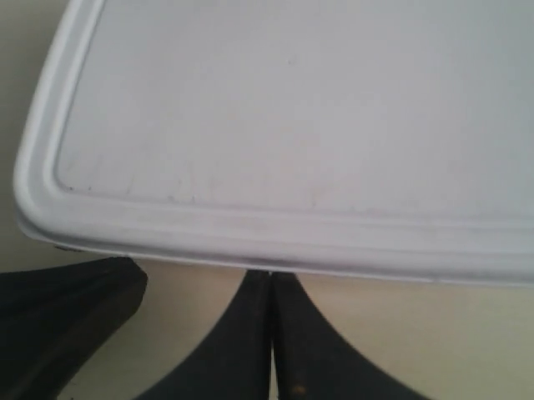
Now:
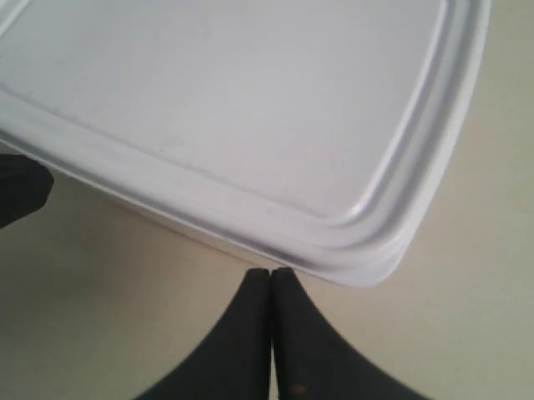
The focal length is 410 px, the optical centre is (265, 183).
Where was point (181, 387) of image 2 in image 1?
on the gripper
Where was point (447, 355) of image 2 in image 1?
out of view
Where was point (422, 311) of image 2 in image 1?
out of view
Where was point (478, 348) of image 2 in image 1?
out of view
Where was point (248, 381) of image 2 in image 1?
on the gripper
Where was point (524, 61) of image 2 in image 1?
out of view
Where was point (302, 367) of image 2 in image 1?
on the gripper
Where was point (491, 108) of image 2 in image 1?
out of view
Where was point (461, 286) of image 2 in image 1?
out of view
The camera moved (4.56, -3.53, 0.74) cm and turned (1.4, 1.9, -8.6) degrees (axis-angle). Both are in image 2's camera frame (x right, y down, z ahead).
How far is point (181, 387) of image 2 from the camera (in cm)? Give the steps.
Match in image 1: it moves with the camera, so can't triangulate
Estimated depth ~ 6.3 cm
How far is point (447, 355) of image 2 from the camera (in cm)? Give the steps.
Match in image 1: out of view, so can't triangulate
Estimated depth ~ 16.6 cm
